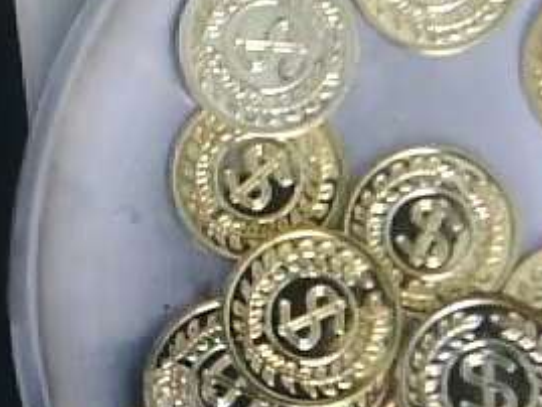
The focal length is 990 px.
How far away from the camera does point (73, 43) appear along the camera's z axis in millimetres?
187

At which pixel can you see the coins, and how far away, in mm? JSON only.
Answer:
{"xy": [490, 381], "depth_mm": 184}

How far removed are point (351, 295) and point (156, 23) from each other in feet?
0.209

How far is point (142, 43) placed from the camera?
7.55 inches

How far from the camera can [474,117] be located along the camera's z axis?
0.190 metres

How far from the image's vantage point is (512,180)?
0.190m

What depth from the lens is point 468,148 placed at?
0.191 m

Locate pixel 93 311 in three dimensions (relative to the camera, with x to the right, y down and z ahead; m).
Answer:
(-0.034, 0.021, 0.193)

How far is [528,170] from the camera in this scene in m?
0.189

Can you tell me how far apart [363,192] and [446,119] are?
0.070 feet

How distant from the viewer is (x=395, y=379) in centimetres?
18.8

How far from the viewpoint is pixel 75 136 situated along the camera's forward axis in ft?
0.625

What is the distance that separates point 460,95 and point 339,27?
0.027 meters

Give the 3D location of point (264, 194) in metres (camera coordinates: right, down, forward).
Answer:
(-0.001, -0.002, 0.193)

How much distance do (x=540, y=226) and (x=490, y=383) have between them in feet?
0.104
